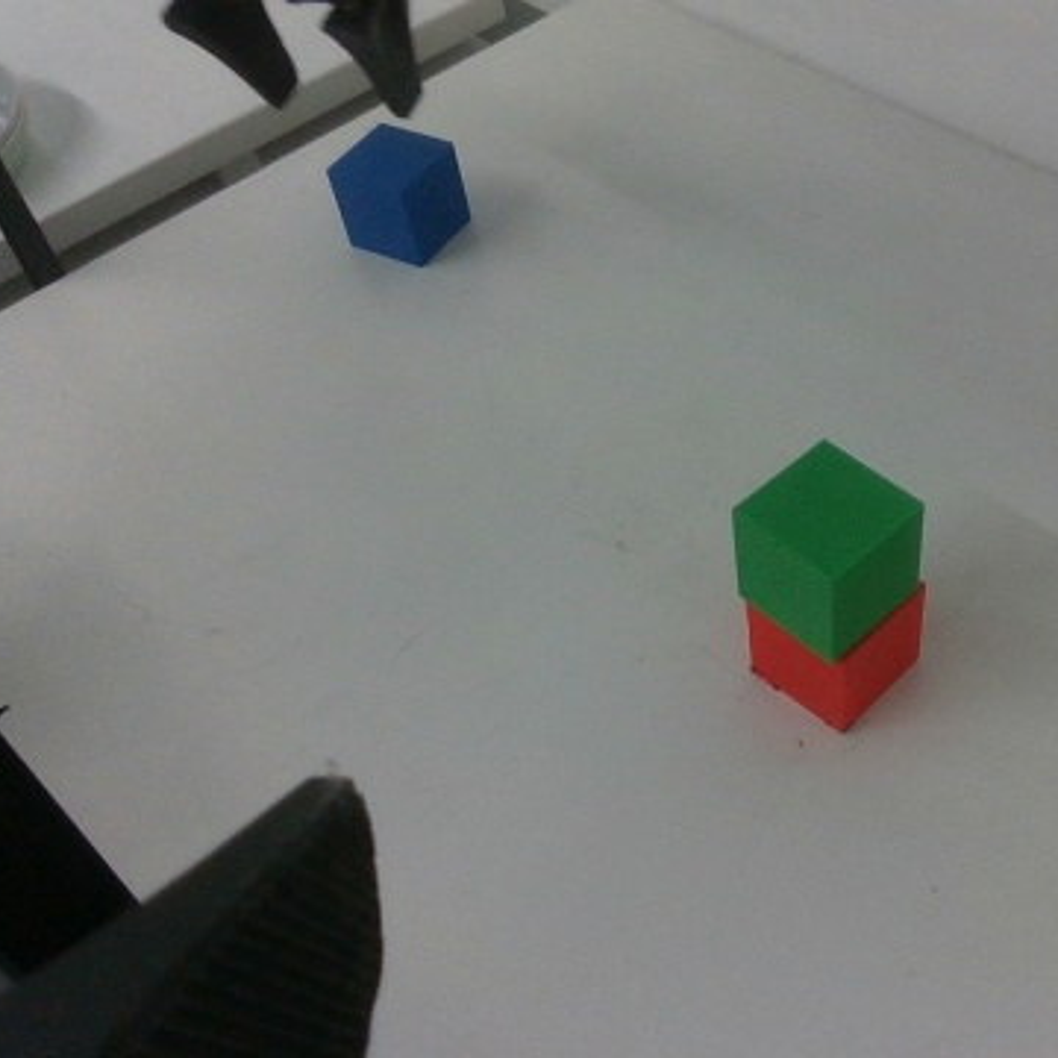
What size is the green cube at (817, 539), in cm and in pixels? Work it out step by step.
Real size ≈ 6.9 cm
Edges: (756, 491), (900, 603)
Size in pixels = sqrt((900 - 756)^2 + (603 - 491)^2) = 182 px
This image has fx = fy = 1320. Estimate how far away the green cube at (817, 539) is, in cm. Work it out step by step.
Distance from the camera = focal length * real size / size in pixels = 1320 * 6.9 / 182 = 50.0 cm
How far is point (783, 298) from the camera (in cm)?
71.1
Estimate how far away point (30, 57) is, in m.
0.903
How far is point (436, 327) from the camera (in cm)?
70.3
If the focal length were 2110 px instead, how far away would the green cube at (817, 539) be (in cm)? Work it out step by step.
Distance from the camera = focal length * real size / size in pixels = 2110 * 6.9 / 182 = 80.0 cm
